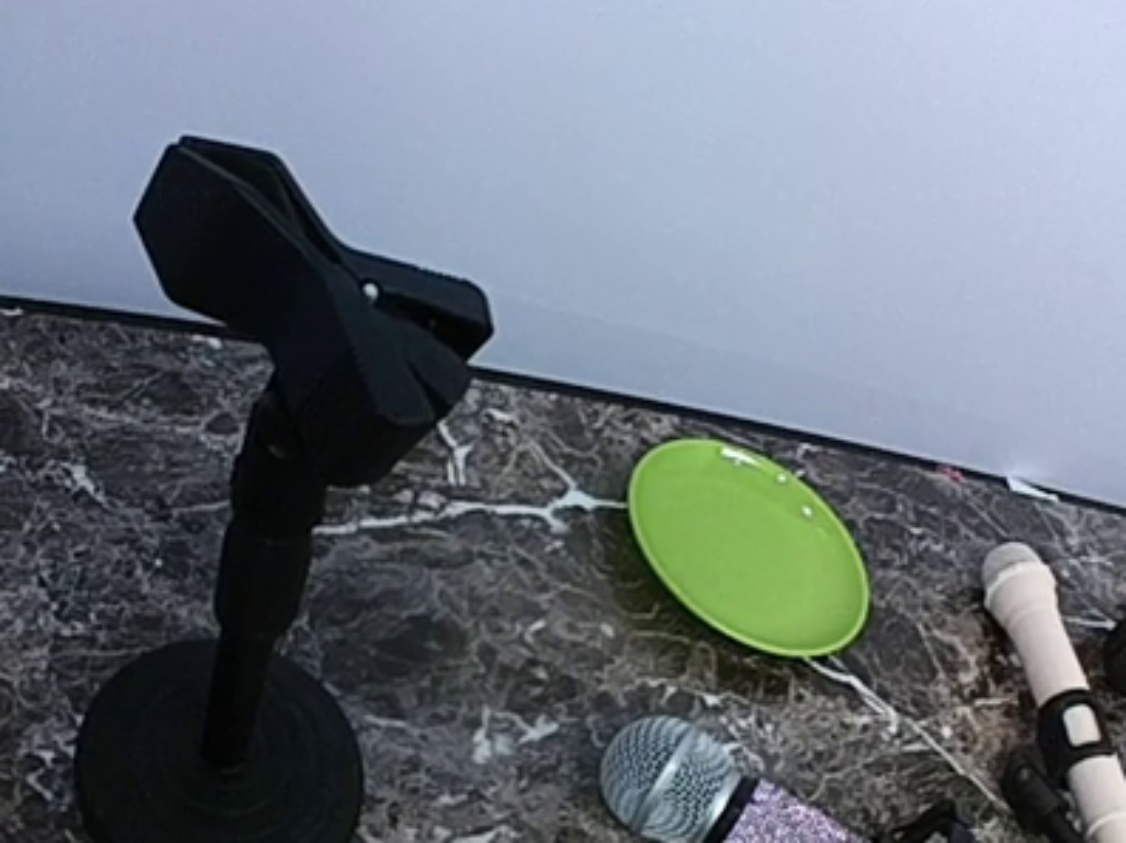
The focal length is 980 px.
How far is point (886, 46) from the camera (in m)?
0.455
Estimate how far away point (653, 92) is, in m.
0.468
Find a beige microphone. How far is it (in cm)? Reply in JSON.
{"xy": [1016, 580], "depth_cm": 55.2}
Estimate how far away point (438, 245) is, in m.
0.524
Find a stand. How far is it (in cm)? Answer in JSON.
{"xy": [216, 756], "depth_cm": 32.5}
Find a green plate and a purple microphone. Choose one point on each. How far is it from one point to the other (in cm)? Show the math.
Green plate: pixel (733, 532), depth: about 53.0 cm
Purple microphone: pixel (676, 787), depth: about 36.0 cm
Difference in the image plane: about 11.6 cm
Depth difference = 53.0 - 36.0 = 17.0 cm
Straight-line distance = sqrt(difference in the image plane^2 + depth difference^2) = sqrt(11.6^2 + 17.0^2) = 20.6 cm
